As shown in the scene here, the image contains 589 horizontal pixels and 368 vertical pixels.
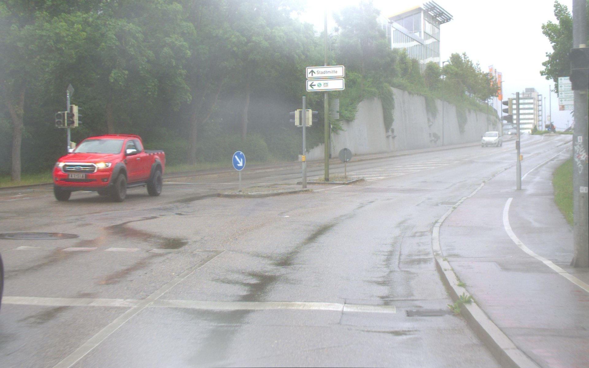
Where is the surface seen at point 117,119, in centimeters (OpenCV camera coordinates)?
(-794, -274, 4753)

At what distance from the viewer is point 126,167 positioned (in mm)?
30157

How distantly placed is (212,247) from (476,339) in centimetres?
909

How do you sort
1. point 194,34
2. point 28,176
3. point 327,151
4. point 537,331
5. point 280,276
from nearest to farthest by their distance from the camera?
point 537,331 → point 280,276 → point 28,176 → point 194,34 → point 327,151

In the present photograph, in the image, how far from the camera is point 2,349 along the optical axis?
28.1ft

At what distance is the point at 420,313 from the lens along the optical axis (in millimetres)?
10777

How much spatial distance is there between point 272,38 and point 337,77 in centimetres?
1048

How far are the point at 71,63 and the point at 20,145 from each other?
21.5 feet

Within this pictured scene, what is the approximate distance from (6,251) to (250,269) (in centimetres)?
448

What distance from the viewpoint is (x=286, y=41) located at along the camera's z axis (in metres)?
49.9

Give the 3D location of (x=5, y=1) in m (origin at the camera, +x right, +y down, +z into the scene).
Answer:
(-11.01, -6.82, 40.31)

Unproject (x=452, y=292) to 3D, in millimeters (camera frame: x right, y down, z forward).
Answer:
(1847, 1284, 12151)

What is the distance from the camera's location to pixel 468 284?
12.2 metres

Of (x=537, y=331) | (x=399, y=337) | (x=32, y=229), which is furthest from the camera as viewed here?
(x=32, y=229)

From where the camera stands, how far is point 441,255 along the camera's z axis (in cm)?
1716

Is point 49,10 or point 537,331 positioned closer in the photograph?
point 537,331

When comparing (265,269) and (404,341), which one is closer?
(404,341)

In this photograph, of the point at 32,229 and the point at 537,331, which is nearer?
the point at 537,331

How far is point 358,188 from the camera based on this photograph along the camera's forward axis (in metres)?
39.0

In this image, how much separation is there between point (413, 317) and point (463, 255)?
249 inches

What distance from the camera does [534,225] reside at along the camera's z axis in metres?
22.1

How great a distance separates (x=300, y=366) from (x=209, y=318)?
2410 millimetres

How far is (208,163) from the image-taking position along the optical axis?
194 feet
